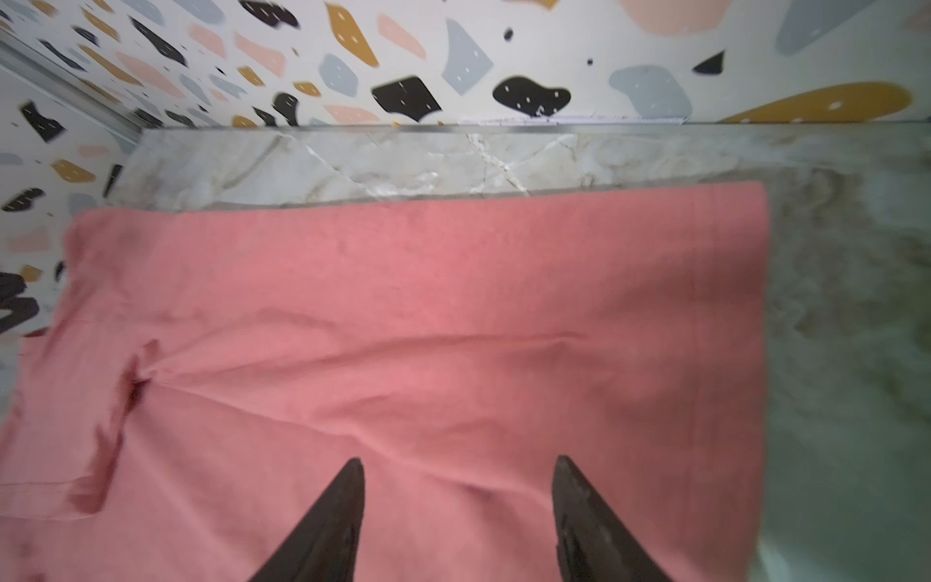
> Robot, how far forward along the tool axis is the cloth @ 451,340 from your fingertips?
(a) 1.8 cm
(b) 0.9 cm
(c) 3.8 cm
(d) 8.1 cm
d
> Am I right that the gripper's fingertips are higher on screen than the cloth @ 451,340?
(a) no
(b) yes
a
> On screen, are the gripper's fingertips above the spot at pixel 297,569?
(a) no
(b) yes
b
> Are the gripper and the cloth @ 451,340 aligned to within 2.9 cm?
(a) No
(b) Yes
b
